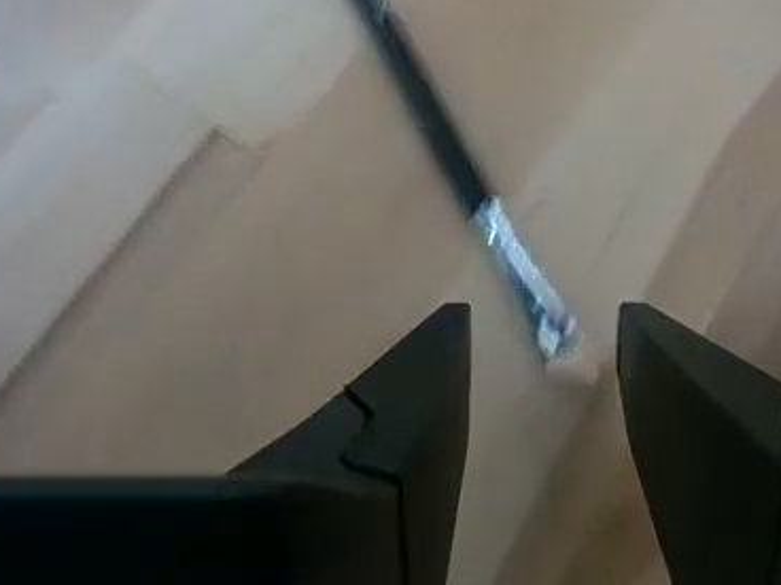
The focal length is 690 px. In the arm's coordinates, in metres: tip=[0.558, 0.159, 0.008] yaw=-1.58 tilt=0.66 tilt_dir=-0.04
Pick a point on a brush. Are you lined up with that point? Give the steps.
Brush: at (419, 100)
Where the gripper would land if lowered straight down: (539, 343)
Error right in the image: about -0.023 m
Error up in the image: about 0.048 m
Image right, in the arm's axes = (cos(yaw), sin(yaw)) = (cos(-1.58), sin(-1.58)) = (-0.009, -1.000)
Image up, in the arm's axes = (-sin(yaw), cos(yaw)) = (1.000, -0.009)
Move = error right * image right + error up * image up = -0.023 * (-0.009, -1.000) + 0.048 * (1.000, -0.009) = (0.048, 0.023) m
Target = tip + move = (0.558, 0.159) + (0.048, 0.023) = (0.606, 0.182) m
Distance to move = sqrt(0.048^2 + 0.023^2) = 0.053 m
Lined up (within 0.02 m)? 0.053 >= 0.02, so no
